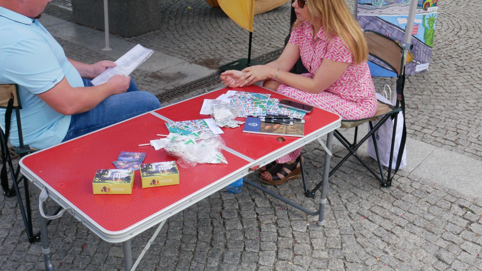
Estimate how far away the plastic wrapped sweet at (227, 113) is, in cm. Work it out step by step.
Endpoints: (212, 110), (240, 110)
Physical size ≈ 14.6 cm
Size in the image = 240 - 212 = 28 px
Focal length ≈ 520 px
Distance from the camera = focal length × physical size / size in the image = 520 × 14.6 / 28 = 271.1 cm
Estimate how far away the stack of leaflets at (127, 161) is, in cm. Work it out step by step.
Endpoints: (112, 162), (142, 163)
Physical size ≈ 13.0 cm
Size in the image = √((142 - 112)² + (163 - 162)²) = 30 px
Distance from the camera = focal length × physical size / size in the image = 520 × 13.0 / 30 = 225.3 cm
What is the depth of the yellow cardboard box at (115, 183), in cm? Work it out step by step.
Endpoints: (92, 181), (133, 181)
Physical size ≈ 16.2 cm
Size in the image = 133 - 92 = 41 px
Distance from the camera = focal length × physical size / size in the image = 520 × 16.2 / 41 = 205.5 cm
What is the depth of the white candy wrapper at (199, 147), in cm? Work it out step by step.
Endpoints: (164, 147), (224, 147)
Physical size ≈ 27.0 cm
Size in the image = 224 - 164 = 60 px
Distance from the camera = focal length × physical size / size in the image = 520 × 27.0 / 60 = 234.0 cm
